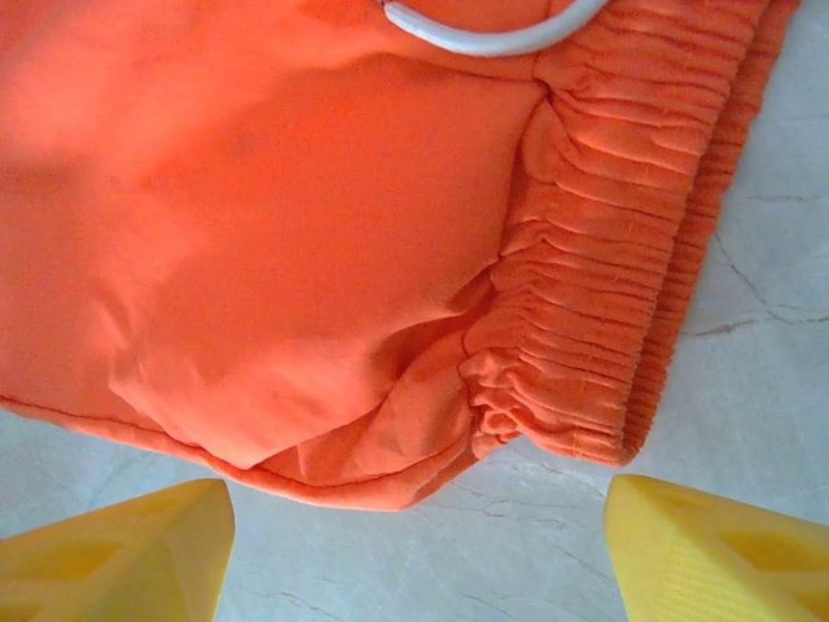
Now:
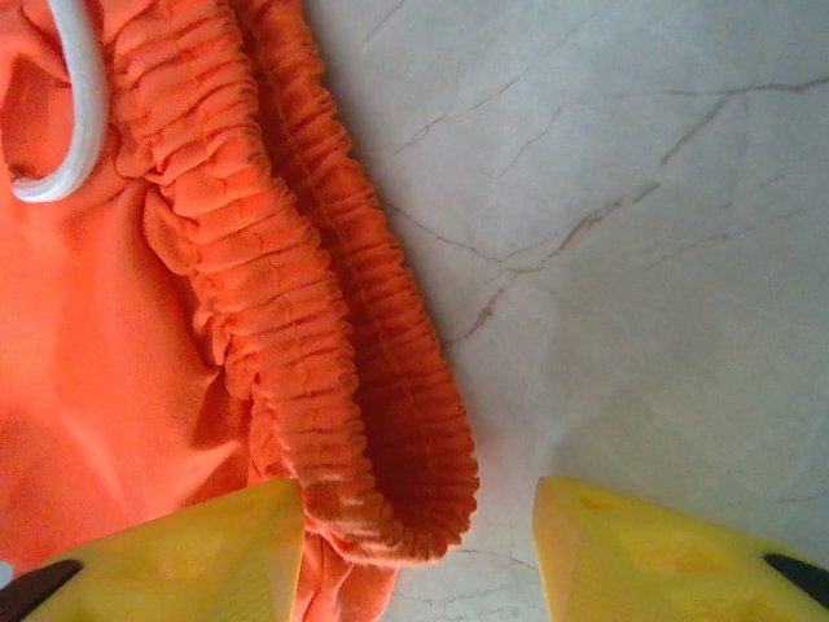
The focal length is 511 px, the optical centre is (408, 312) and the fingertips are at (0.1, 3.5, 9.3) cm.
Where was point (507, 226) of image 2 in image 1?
[792, 287]
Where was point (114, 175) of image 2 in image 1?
[522, 68]
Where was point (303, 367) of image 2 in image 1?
[607, 298]
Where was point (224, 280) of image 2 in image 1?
[581, 206]
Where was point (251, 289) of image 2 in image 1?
[602, 225]
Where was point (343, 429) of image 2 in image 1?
[629, 356]
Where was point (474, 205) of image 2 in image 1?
[779, 262]
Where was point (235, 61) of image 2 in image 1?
[728, 79]
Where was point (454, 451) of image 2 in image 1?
[645, 403]
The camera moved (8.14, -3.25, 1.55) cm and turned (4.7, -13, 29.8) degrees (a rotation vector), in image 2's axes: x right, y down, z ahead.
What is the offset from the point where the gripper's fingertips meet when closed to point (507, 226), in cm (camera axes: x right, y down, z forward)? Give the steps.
Same point in image 1: (792, 287)
Lens distortion: small
Without the rotation = (792, 287) rotated by (-4.7, 13, -29.8) degrees = (927, 67)
Shift in x = 927 - 507 = 420 px
Pixels from centre = 927 - 408 = 519 px
Depth = (focal length · move right - pixels from centre · move ahead) / shift = (511 · 8.14 - 519 · 1.55) / 420 = (4159.54 - 804.45) / 420 = 3355.09 / 420 = 8.0 cm
Right of the camera = (x - centre x) · depth / focal length = (507 - 408) · 8.0 / 511 = 1.5 cm
Down from the camera = (y - centre y) · depth / focal length = (226 - 312) · 8.0 / 511 = -1.3 cm
From the fingertips = (right, down, depth) - fingertips = (1.5, -1.3, 8.0) - (0.1, 3.5, 9.3) = (1.4, -4.8, -1.3) cm
If I closed now, would that point be between the fingertips? no
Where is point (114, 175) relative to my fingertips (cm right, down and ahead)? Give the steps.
Same point in image 1: (522, 68)
Lens distortion: small
Without the rotation = (522, 68) rotated by (-4.7, 13, -29.8) degrees = (507, 52)
Shift in x = 507 - 114 = 393 px
Pixels from centre = 507 - 408 = 99 px
Depth = (focal length · move right - pixels from centre · move ahead) / shift = (511 · 8.14 - 99 · 1.55) / 393 = (4159.54 - 153.45) / 393 = 4006.09 / 393 = 10.2 cm
Right of the camera = (x - centre x) · depth / focal length = (114 - 408) · 10.2 / 511 = -5.9 cm
Down from the camera = (y - centre y) · depth / focal length = (175 - 312) · 10.2 / 511 = -2.7 cm
From the fingertips = (right, down, depth) - fingertips = (-5.9, -2.7, 10.2) - (0.1, 3.5, 9.3) = (-6.0, -6.2, 0.9) cm
If I closed now, would that point be between the fingertips? no
